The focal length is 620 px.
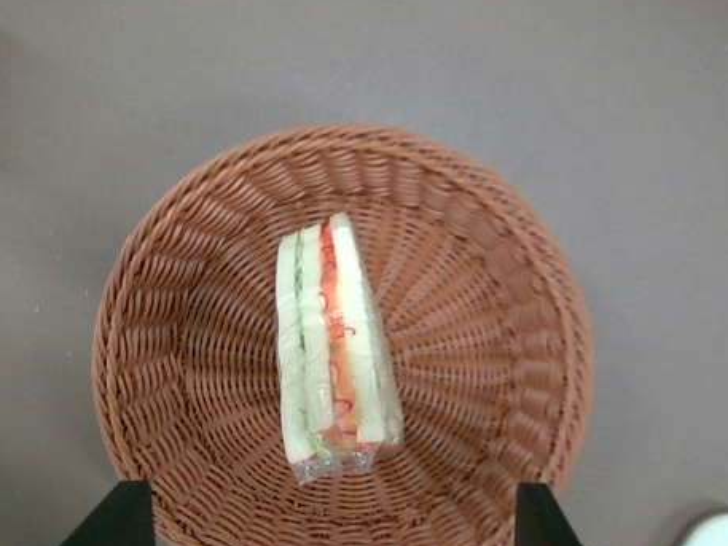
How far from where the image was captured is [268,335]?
1.308 ft

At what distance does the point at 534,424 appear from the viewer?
376mm

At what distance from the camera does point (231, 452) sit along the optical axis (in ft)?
1.34

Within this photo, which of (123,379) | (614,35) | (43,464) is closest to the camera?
(123,379)

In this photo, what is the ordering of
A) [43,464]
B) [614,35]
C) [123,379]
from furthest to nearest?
[43,464] > [614,35] > [123,379]

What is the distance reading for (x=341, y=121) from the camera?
1.330ft

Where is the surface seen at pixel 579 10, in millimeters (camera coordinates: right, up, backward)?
(139, 169, -397)

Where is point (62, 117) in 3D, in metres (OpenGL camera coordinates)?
(-0.195, 0.101, -0.410)

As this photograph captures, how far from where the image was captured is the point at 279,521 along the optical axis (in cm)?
40.4

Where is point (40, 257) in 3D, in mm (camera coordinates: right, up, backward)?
(-214, 10, -416)

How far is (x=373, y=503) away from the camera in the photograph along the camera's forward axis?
40.5 centimetres

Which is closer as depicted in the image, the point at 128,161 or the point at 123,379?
the point at 123,379

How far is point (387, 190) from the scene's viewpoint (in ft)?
1.27

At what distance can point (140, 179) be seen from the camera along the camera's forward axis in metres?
0.41

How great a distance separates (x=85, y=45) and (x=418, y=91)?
21.6 cm

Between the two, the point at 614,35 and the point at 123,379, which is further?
the point at 614,35

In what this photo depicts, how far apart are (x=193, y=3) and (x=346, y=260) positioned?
0.661 ft

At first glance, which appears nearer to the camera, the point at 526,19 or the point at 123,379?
the point at 123,379

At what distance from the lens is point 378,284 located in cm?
39.0

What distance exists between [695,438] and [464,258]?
20.6cm

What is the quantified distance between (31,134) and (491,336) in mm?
327

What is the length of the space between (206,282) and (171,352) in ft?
0.17

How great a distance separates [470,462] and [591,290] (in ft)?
0.46
